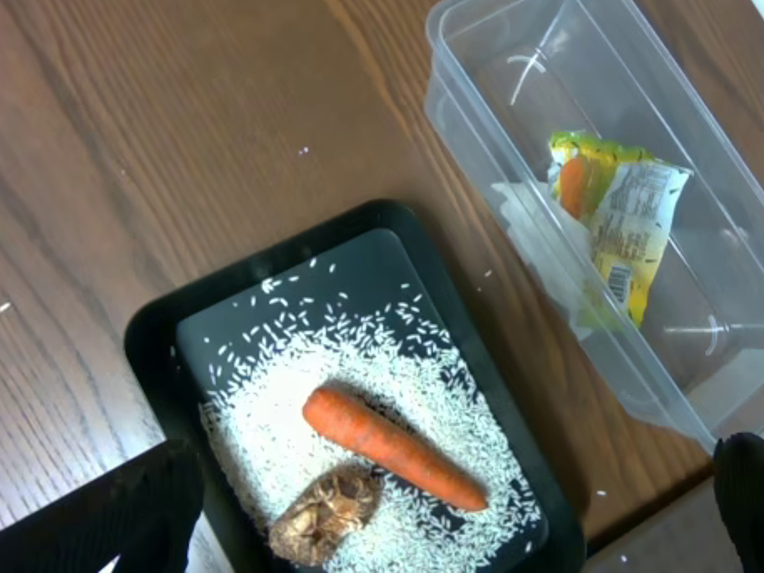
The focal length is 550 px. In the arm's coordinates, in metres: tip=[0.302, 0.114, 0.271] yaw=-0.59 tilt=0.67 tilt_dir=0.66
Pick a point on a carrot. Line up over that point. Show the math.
Carrot: at (340, 416)
Going straight down, the gripper lands at: (355, 392)
Offset right in the image: about -0.011 m
Offset up in the image: about -0.013 m
Image right, in the arm's axes = (cos(yaw), sin(yaw)) = (cos(-0.59), sin(-0.59)) = (0.831, -0.556)
Image up, in the arm's axes = (-sin(yaw), cos(yaw)) = (0.556, 0.831)
Move = offset right * image right + offset up * image up = -0.011 * (0.831, -0.556) + (-0.013) * (0.556, 0.831) = (-0.016, -0.005) m
Target = tip + move = (0.302, 0.114) + (-0.016, -0.005) = (0.286, 0.109) m
Distance to move = sqrt((-0.016)^2 + (-0.005)^2) = 0.017 m
Lined up to begin with (within 0.02 m)? 0.017 < 0.02, so yes
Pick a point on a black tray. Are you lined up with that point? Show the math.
Black tray: at (173, 378)
Going straight down, the gripper lands at: (355, 392)
Offset right in the image: about -0.113 m
Offset up in the image: about 0.009 m
Image right, in the arm's axes = (cos(yaw), sin(yaw)) = (cos(-0.59), sin(-0.59)) = (0.831, -0.556)
Image up, in the arm's axes = (-sin(yaw), cos(yaw)) = (0.556, 0.831)
Move = offset right * image right + offset up * image up = -0.113 * (0.831, -0.556) + 0.009 * (0.556, 0.831) = (-0.089, 0.070) m
Target = tip + move = (0.302, 0.114) + (-0.089, 0.070) = (0.213, 0.184) m
Distance to move = sqrt((-0.089)^2 + 0.070^2) = 0.113 m
Lined up (within 0.02 m)? 0.113 >= 0.02, so no
